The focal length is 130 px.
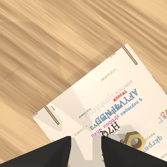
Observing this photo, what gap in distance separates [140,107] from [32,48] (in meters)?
0.151

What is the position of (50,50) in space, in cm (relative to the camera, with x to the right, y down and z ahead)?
(-4.2, -4.1, 16.5)

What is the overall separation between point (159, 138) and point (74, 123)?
3.98 inches

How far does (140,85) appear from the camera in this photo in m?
0.148

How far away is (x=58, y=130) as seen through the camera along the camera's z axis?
0.473ft

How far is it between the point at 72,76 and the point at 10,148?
4.72 inches

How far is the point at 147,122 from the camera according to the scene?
0.470 ft

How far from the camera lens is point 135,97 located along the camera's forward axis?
14.6 cm

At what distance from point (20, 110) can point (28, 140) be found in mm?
40

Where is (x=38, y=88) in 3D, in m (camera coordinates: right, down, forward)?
(-0.057, 0.007, 0.160)

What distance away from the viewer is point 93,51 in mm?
164

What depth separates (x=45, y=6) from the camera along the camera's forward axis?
0.170 m

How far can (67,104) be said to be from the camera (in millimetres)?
147

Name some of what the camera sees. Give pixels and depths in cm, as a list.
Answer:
- book [120, 112]: 14.5 cm
- nut [140, 140]: 13.5 cm

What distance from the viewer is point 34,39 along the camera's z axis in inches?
6.55
